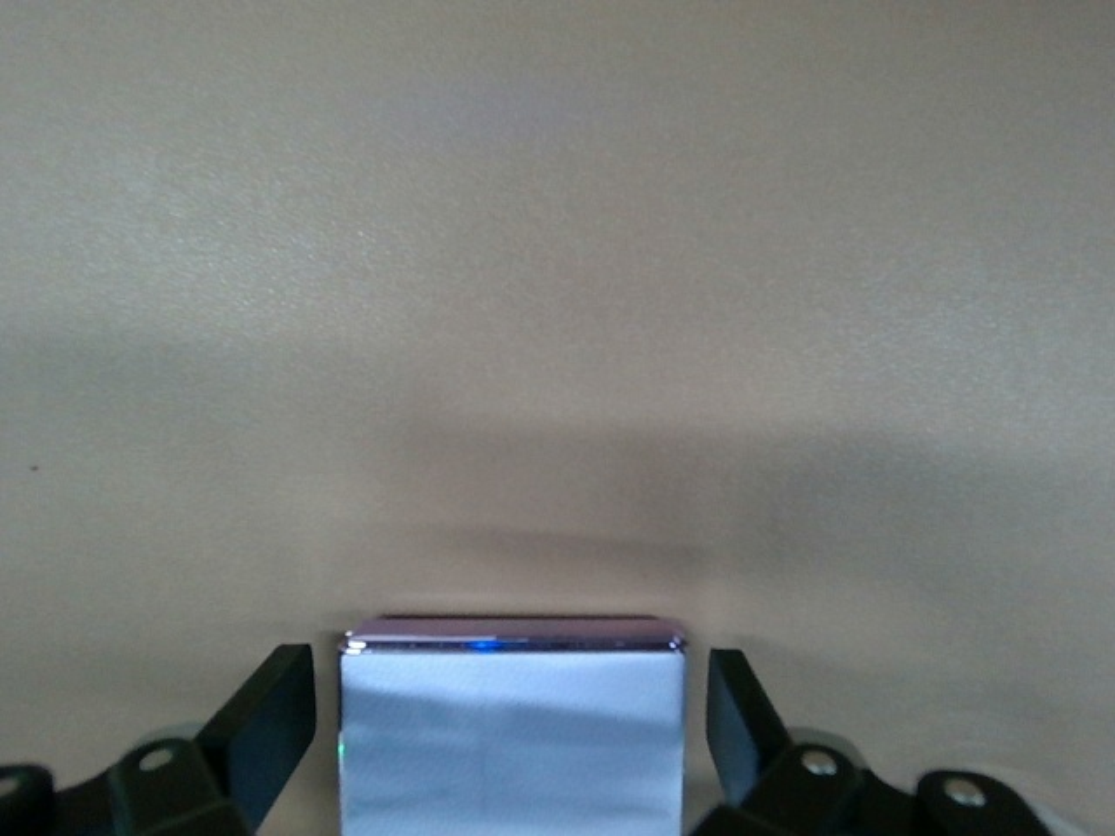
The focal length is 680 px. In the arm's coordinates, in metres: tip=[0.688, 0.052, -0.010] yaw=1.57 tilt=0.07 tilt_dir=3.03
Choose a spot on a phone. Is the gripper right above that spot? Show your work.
Phone: at (511, 741)
Where the gripper would land: (517, 666)
Gap right in the image ~ 0.000 m
Gap up in the image ~ -0.007 m
Image right, in the arm's axes = (cos(yaw), sin(yaw)) = (cos(1.57), sin(1.57)) = (0.001, 1.000)
Image up, in the arm's axes = (-sin(yaw), cos(yaw)) = (-1.000, 0.001)
Move = gap right * image right + gap up * image up = 0.000 * (0.001, 1.000) + (-0.007) * (-1.000, 0.001) = (0.007, 0.000) m
New position = tip + move = (0.688, 0.052) + (0.007, 0.000) = (0.695, 0.052) m
Length of the move = sqrt(0.007**2 + 0.000**2) = 0.007 m
Lined up (within 0.02 m)? 0.007 < 0.02, so yes
